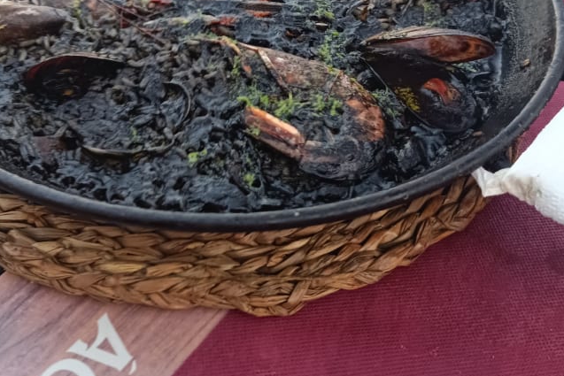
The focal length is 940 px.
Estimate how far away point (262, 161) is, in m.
0.466
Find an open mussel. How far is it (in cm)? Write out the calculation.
Pixel: (428, 45)
Endpoints: (361, 43), (494, 46)
Apparent span = √((494 − 361)² + (46 − 43)²) = 133 px
True span ≈ 7.2 cm
Distance = focal length × true span / apparent span = 940 × 7.2 / 133 = 50.9 cm
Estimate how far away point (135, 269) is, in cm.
45.6
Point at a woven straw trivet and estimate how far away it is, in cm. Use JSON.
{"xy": [191, 256], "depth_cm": 45.6}
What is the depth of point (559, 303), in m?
0.478
